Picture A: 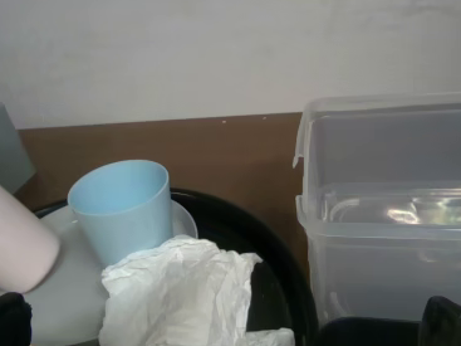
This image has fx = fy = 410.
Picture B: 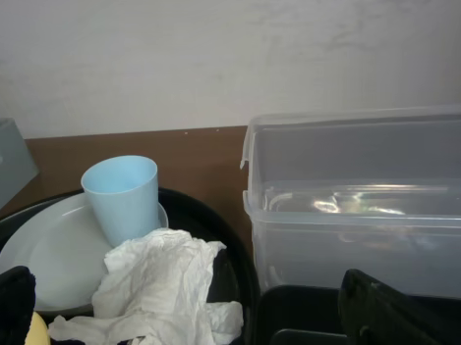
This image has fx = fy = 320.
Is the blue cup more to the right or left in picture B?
left
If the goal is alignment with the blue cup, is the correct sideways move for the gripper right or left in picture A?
left
